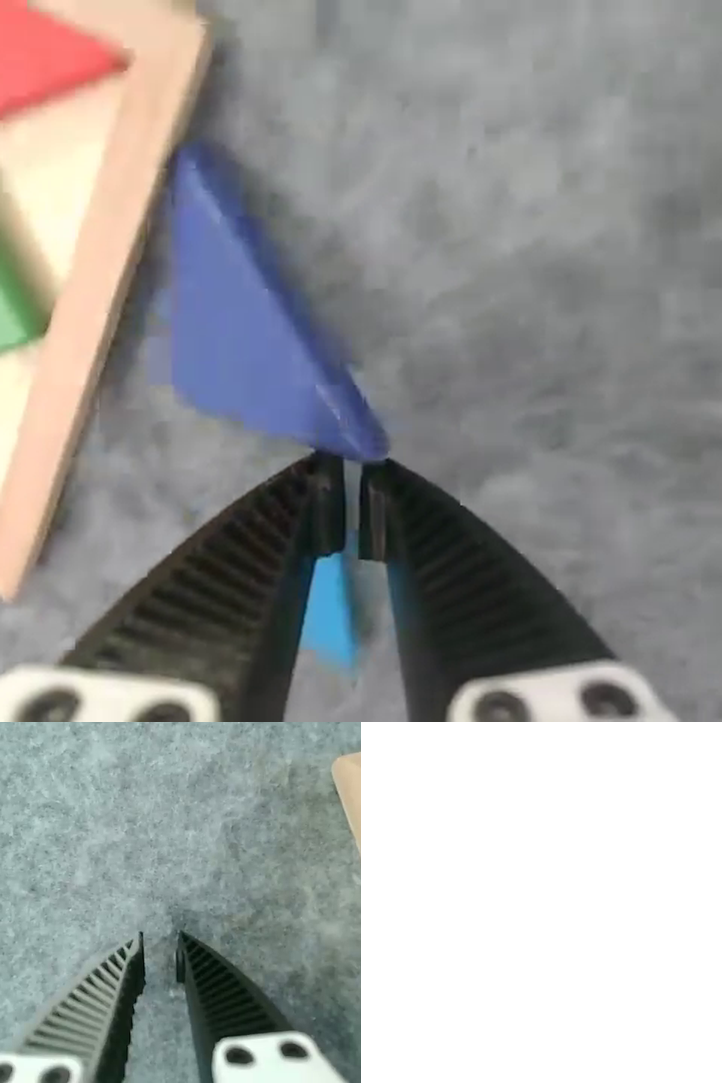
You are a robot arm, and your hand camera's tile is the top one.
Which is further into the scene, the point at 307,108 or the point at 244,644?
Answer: The point at 307,108
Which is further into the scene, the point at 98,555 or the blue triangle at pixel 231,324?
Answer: The point at 98,555
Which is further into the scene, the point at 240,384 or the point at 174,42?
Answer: The point at 240,384
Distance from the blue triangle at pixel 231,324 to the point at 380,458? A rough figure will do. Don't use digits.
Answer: Four centimetres
